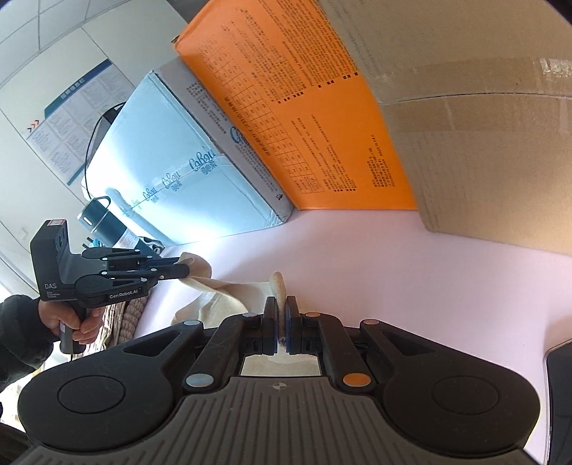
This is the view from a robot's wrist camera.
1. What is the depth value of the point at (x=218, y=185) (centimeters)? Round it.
36 centimeters
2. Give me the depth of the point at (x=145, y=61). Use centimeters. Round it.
217 centimeters
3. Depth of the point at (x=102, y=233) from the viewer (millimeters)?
477 millimeters
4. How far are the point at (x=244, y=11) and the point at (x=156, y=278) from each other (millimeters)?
295 millimeters
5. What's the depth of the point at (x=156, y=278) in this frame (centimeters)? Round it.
29 centimeters
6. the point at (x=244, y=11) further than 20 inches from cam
no
